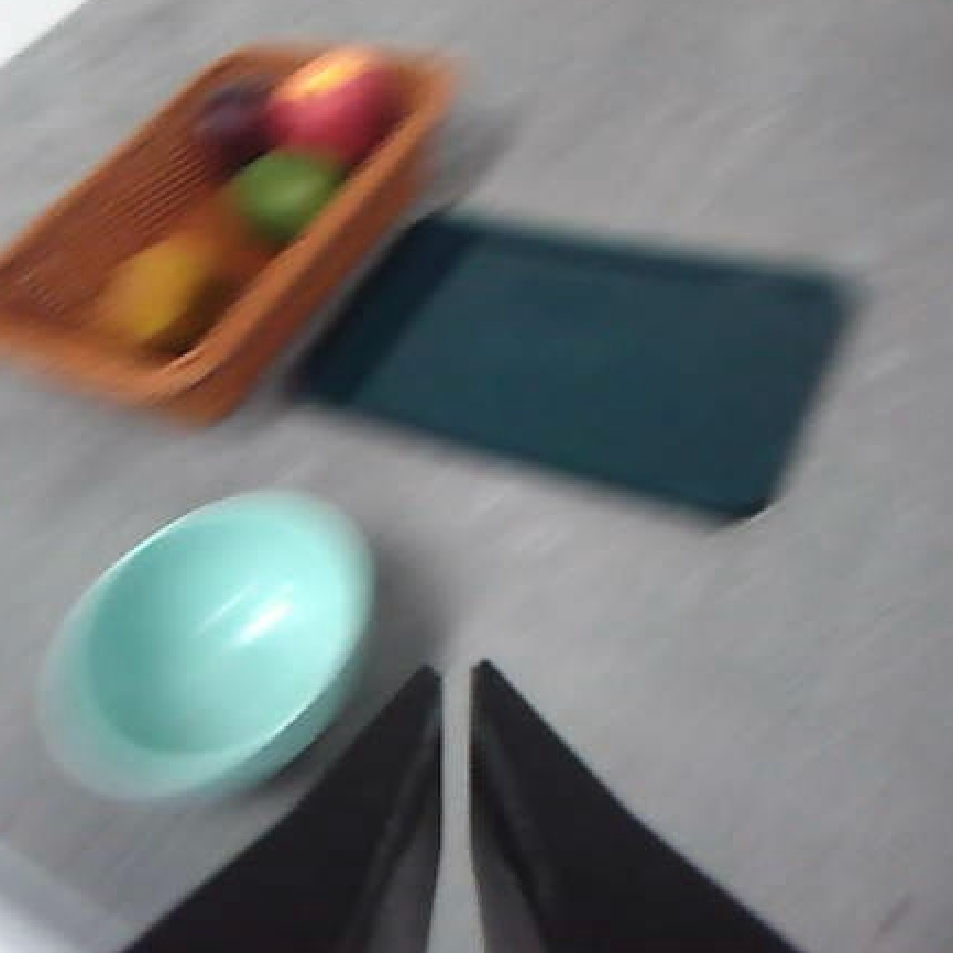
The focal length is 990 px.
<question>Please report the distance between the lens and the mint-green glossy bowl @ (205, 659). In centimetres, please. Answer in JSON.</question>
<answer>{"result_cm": 44.5}</answer>
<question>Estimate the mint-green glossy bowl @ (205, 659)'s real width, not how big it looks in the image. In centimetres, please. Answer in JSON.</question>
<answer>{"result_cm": 16.3}</answer>
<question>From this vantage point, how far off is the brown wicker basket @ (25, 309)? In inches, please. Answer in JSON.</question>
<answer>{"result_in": 23.5}</answer>
